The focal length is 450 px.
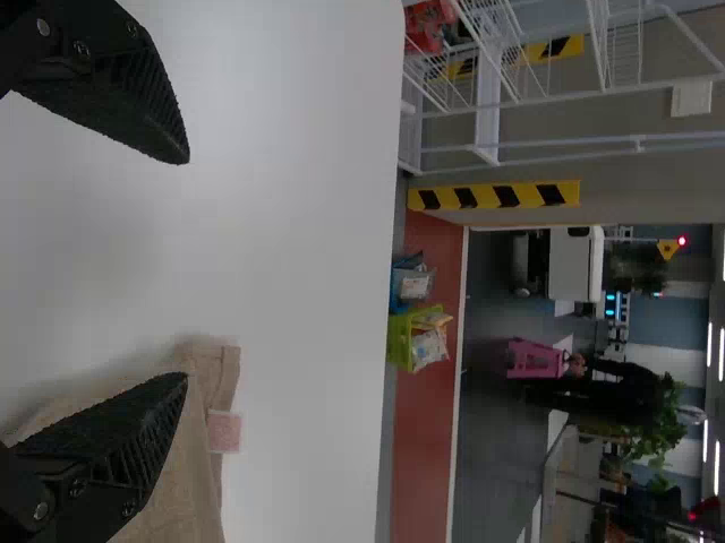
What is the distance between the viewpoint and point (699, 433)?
400.44 inches

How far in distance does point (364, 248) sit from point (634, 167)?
1689mm

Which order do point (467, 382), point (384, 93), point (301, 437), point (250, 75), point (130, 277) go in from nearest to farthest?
point (130, 277) → point (250, 75) → point (301, 437) → point (384, 93) → point (467, 382)

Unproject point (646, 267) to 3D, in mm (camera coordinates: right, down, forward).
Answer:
(7678, 10, 11907)

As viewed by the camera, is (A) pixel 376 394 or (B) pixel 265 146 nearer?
(B) pixel 265 146

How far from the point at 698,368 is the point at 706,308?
1.56m

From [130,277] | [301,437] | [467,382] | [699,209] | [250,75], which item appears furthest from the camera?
[467,382]

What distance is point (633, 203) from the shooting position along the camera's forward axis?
5.954ft

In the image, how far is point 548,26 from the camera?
6.097 feet

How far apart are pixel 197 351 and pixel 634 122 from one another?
1.96 meters

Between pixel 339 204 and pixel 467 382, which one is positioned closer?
pixel 339 204

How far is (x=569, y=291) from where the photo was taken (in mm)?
3837

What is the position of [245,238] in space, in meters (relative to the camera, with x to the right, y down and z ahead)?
(-0.084, -0.021, 0.321)

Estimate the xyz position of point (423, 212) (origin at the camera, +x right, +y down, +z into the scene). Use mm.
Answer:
(328, -295, 2384)

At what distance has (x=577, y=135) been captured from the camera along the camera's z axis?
1.84 m

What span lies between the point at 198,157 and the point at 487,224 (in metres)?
2.62

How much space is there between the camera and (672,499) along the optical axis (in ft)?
17.29

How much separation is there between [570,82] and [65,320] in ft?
6.89

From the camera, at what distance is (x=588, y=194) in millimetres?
1815

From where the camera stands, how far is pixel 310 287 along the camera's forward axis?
0.38 metres

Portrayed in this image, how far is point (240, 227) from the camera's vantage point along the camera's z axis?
31.7cm

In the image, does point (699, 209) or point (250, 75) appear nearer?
point (250, 75)

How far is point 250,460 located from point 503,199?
6.153ft
